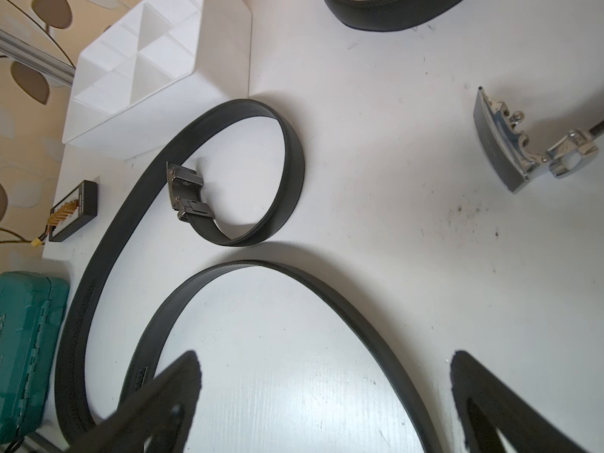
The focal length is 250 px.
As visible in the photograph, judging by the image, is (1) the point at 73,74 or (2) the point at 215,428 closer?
(2) the point at 215,428

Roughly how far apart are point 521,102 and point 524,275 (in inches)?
4.77

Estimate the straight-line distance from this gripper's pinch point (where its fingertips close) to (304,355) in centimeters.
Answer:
15.8

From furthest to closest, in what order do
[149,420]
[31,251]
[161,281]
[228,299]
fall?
1. [31,251]
2. [161,281]
3. [228,299]
4. [149,420]

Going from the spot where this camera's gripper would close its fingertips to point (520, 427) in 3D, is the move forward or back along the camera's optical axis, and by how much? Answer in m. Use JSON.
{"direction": "back", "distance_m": 0.036}

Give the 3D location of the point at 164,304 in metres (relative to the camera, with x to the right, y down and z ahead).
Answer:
(-0.165, 0.089, 0.322)

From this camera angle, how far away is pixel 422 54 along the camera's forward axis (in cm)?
22.8

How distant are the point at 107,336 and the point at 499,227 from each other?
52.2cm

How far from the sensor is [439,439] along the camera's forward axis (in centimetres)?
17.7

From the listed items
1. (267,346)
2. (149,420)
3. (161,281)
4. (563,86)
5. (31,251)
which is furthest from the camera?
(31,251)

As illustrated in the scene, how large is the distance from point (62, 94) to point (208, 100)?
2.211ft

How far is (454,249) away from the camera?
190mm

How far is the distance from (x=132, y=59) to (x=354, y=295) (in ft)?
1.633

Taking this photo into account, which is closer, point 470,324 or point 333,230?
point 470,324

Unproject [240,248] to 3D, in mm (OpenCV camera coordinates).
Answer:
(-70, 23, 302)

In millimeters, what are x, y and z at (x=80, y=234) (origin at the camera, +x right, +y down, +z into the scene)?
(-420, 14, 517)

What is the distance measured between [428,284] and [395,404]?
0.092 metres

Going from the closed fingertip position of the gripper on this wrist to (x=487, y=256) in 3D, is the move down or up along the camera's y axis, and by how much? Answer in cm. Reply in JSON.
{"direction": "up", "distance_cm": 2.9}

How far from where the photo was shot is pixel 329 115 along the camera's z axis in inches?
10.59

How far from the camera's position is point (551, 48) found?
0.175 metres

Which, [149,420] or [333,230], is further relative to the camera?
[333,230]

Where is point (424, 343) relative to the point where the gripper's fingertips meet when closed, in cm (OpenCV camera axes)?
(8.8, 3.5, 9.6)

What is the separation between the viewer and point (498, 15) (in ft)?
0.653

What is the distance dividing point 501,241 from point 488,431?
143 millimetres

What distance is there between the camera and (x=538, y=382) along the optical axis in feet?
0.507

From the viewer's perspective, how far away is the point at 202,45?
29.3 cm

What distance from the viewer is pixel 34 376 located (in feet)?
1.560
